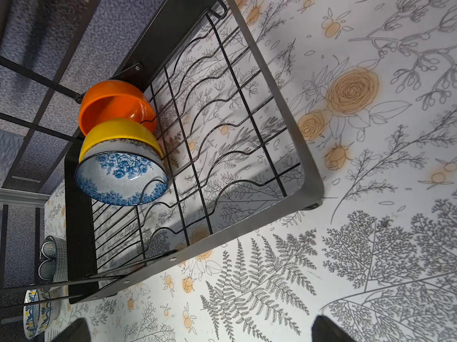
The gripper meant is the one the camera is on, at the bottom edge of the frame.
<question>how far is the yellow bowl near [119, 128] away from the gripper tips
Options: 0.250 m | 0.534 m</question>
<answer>0.250 m</answer>
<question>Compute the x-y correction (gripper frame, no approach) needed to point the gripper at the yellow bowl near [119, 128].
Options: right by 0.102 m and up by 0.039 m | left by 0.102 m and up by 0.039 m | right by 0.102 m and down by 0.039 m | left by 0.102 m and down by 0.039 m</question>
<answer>left by 0.102 m and up by 0.039 m</answer>
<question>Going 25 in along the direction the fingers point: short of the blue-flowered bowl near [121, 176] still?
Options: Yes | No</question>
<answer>No</answer>
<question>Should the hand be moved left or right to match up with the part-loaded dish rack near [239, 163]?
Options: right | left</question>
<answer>right</answer>
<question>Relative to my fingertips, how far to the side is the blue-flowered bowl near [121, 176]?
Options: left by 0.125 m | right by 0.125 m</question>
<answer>left by 0.125 m</answer>
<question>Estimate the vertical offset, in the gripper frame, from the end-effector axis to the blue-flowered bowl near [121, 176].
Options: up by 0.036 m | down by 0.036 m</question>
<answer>down by 0.036 m</answer>
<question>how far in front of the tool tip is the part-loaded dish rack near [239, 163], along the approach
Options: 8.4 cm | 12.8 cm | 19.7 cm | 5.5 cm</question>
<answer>19.7 cm</answer>
